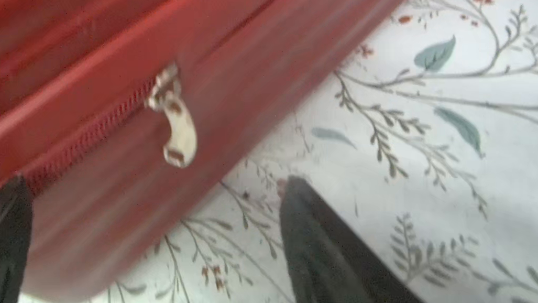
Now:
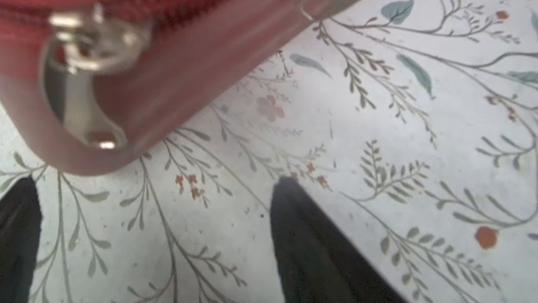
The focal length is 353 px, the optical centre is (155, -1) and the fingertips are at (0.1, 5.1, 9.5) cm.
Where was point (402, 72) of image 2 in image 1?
[441, 129]
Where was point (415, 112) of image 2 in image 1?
[458, 176]
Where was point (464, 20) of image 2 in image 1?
[526, 49]
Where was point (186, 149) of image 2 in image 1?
[210, 240]
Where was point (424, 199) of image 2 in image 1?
[471, 283]
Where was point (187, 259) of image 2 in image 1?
out of view
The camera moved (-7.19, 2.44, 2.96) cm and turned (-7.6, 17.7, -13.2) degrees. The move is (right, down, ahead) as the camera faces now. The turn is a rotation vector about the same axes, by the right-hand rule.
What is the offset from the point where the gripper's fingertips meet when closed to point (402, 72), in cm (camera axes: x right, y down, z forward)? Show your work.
In image 1: (441, 129)
Lens distortion: small
With the camera's turn undone = (441, 129) rotated by (7.6, -17.7, 13.2) degrees = (262, 101)
Shift in x = 262 - 402 = -140 px
Pixels from centre = 262 - 155 = 107 px
Depth = (focal length * move right - pixels from centre * move ahead) / shift = (353 * (-7.19) - 107 * 2.96) / (-140) = (-2538.07 - 316.72) / (-140) = -2854.79 / (-140) = 20.4 cm
Right of the camera: about 14.4 cm
Down from the camera: about 3.9 cm
Offset = (right, down, depth) - fingertips = (14.4, 3.9, 20.4) - (0.1, 5.1, 9.5) = (14.3, -1.2, 10.9) cm
Between the fingers? no
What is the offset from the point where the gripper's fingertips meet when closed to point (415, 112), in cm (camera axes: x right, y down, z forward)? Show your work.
In image 1: (458, 176)
Lens distortion: small
With the camera's turn undone = (458, 176) rotated by (7.6, -17.7, 13.2) degrees = (263, 137)
Shift in x = 263 - 415 = -152 px
Pixels from centre = 263 - 155 = 108 px
Depth = (focal length * move right - pixels from centre * move ahead) / shift = (353 * (-7.19) - 108 * 2.96) / (-152) = (-2538.07 - 319.68) / (-152) = -2857.75 / (-152) = 18.8 cm
Right of the camera: about 13.9 cm
Down from the camera: about 5.7 cm
Offset = (right, down, depth) - fingertips = (13.9, 5.7, 18.8) - (0.1, 5.1, 9.5) = (13.8, 0.6, 9.3) cm
Between the fingers? no
